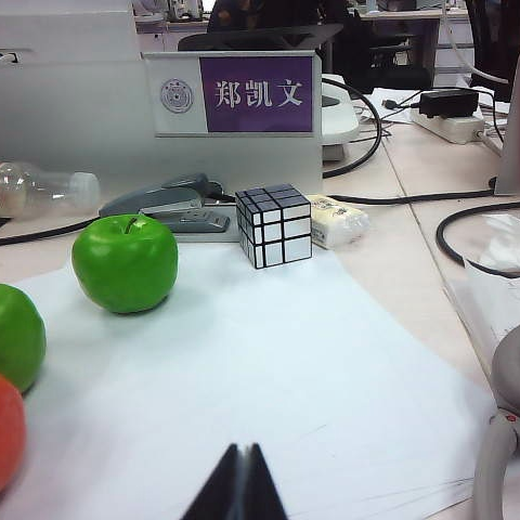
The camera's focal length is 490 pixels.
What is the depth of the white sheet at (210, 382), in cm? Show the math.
True size ≈ 29.0 cm
Endpoints: (38, 382), (471, 382)
Size in the image = 471 − 38 = 433 px
Distance from the camera = focal length × true size / size in the image = 490 × 29.0 / 433 = 32.8 cm
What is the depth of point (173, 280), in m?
0.408
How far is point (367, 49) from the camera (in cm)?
316.4
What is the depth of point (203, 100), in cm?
54.5
